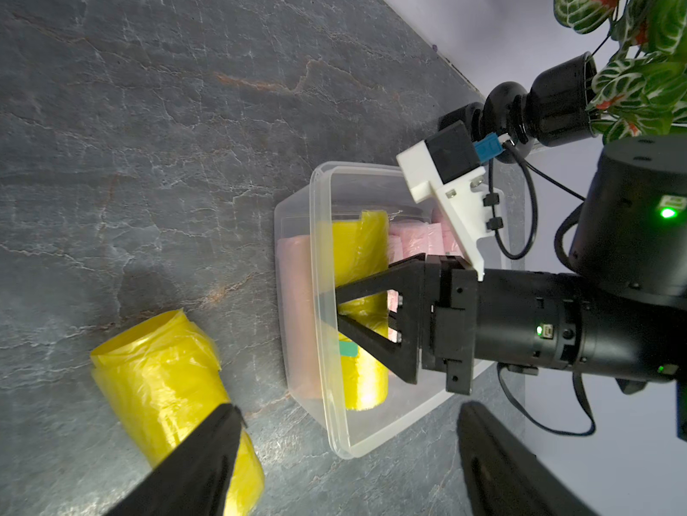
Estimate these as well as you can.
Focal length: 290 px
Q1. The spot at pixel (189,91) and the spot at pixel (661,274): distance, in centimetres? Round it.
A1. 30 cm

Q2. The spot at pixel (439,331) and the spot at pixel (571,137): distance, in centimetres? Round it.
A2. 34 cm

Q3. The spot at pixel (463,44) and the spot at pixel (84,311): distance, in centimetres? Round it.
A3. 58 cm

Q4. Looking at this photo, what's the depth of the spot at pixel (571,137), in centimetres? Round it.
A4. 35 cm

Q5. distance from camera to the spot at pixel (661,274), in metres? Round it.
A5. 0.12 m

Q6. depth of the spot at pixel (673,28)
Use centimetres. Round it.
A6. 23 cm

